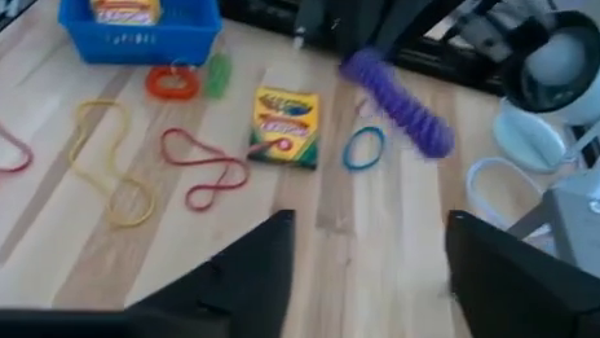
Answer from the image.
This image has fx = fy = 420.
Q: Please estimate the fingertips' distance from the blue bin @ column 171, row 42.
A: 0.404 metres
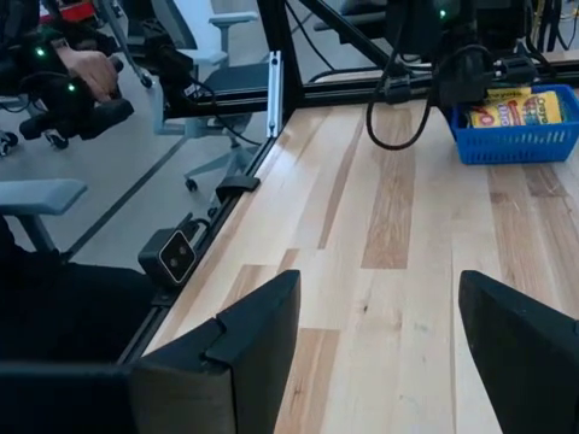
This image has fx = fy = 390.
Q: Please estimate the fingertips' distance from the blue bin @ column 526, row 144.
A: 0.434 metres
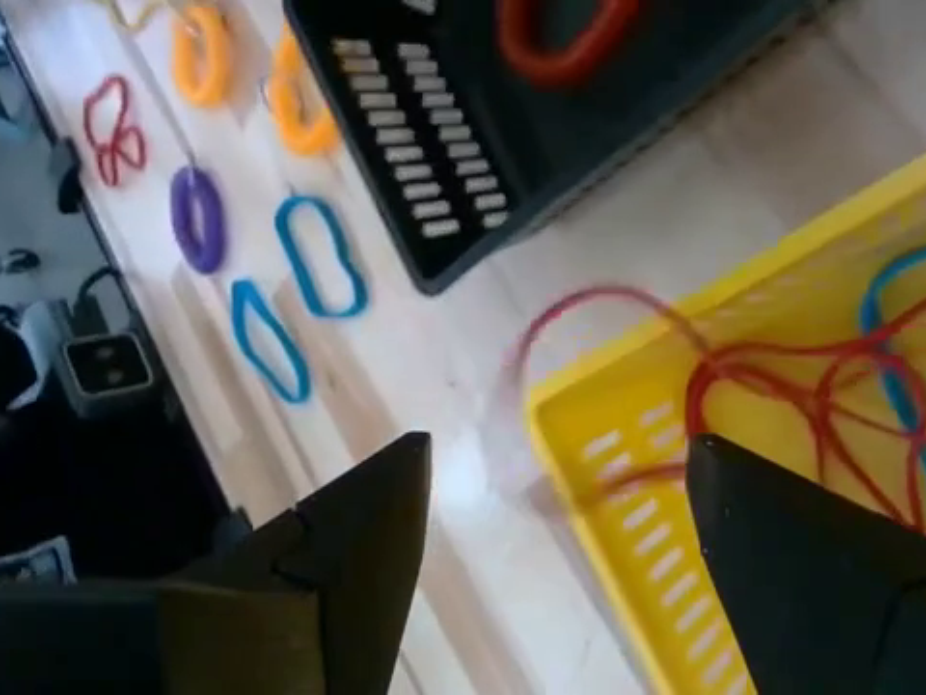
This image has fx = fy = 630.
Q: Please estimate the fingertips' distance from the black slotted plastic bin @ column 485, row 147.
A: 0.141 metres
